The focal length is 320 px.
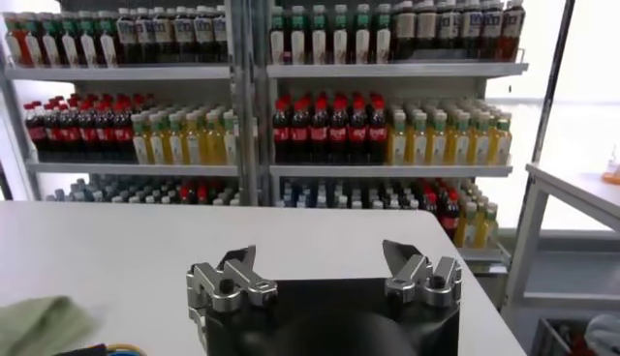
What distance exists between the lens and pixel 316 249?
530 millimetres

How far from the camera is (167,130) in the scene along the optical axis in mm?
1225

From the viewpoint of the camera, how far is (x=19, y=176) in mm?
2007

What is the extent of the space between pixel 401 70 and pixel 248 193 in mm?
680

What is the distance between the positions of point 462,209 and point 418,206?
16.6cm

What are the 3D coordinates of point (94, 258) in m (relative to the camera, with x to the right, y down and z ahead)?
(-0.351, 0.127, 0.504)

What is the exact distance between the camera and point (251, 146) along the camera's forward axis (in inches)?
42.48

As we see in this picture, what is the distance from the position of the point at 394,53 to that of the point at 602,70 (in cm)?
101.6

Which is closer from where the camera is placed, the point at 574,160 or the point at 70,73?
the point at 70,73

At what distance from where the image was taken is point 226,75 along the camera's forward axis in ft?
3.64

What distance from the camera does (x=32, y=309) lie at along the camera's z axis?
398mm

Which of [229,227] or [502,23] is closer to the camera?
[229,227]

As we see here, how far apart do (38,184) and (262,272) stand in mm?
2277

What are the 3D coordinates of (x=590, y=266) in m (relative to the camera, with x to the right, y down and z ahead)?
(1.554, 0.489, 1.766)

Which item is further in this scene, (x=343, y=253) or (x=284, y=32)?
(x=284, y=32)

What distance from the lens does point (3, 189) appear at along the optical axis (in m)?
1.21

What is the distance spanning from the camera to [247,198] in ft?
3.81

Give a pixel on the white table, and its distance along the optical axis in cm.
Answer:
[116, 242], 55.1 cm
